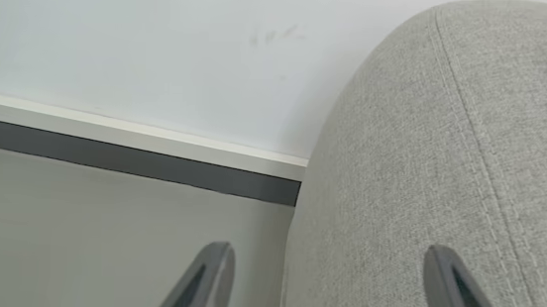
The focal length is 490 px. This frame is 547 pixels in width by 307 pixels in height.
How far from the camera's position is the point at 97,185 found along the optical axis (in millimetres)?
554

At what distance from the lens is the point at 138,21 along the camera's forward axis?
0.48m

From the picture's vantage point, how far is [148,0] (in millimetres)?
467

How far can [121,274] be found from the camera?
473mm

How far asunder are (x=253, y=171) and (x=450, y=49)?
345 mm

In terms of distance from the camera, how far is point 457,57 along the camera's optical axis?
0.749 ft

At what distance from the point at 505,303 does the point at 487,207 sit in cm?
3.8

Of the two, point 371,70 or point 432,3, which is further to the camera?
point 432,3

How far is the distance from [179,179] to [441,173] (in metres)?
0.44

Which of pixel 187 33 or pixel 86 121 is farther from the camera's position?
pixel 86 121

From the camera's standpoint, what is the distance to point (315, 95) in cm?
50.4

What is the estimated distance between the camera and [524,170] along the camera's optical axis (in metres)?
0.16

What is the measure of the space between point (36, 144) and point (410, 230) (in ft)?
1.64

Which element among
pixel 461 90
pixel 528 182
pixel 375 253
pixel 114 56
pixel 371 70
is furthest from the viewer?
pixel 114 56

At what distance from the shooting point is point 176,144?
543 millimetres

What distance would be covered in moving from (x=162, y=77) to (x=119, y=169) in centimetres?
13.1

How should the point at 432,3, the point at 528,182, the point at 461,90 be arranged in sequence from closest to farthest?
the point at 528,182 → the point at 461,90 → the point at 432,3

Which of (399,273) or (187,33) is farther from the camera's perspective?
(187,33)

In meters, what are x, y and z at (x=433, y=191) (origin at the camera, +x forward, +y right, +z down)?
(0.173, 0.058, 0.014)

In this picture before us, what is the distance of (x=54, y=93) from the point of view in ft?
1.75

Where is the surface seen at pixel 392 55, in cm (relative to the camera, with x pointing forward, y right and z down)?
(27.0, 6.5, -5.3)

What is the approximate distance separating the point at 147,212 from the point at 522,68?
16.78 inches

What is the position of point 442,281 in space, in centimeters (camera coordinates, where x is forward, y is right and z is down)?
(8.8, 3.2, 2.4)
